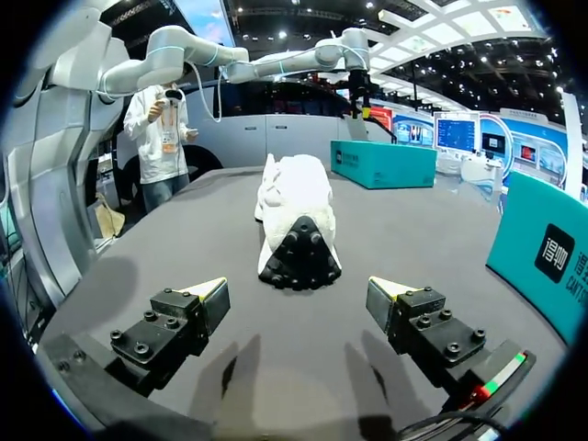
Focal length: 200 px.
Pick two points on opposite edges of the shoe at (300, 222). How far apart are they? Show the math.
Actual span ≈ 7.1 cm
Endpoints: (263, 225), (334, 220)
Span in the image = √((334 - 263)² + (225 - 220)²) = 71 px
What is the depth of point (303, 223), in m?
0.172
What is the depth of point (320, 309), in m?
0.163
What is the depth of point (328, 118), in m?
2.565
